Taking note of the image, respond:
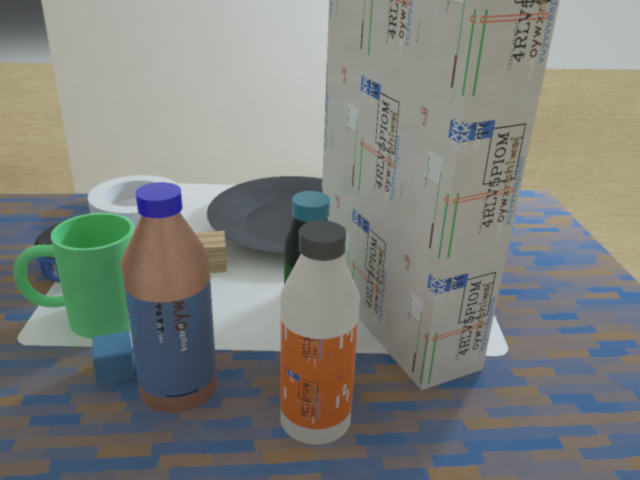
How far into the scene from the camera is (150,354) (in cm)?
44.2

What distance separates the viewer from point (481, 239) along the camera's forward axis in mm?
446

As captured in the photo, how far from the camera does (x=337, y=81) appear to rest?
1.728ft

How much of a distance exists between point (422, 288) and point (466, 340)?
0.065 metres

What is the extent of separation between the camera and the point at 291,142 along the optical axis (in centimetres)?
207.9

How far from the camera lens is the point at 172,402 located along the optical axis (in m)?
0.462

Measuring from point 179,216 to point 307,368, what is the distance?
0.135 m

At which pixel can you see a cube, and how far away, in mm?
(113, 358), 481 mm

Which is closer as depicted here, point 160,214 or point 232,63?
point 160,214

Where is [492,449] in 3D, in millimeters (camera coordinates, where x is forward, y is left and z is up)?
(446, -125, -152)

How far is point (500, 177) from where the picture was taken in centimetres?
42.5

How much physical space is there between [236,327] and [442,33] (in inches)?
12.34

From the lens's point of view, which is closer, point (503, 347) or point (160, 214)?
point (160, 214)

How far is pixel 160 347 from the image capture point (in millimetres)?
437

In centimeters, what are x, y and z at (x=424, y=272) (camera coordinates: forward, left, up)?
(45.9, -7.8, -2.4)

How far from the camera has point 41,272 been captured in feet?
2.040

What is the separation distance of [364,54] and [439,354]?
0.796 ft

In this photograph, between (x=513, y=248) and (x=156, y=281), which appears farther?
(x=513, y=248)
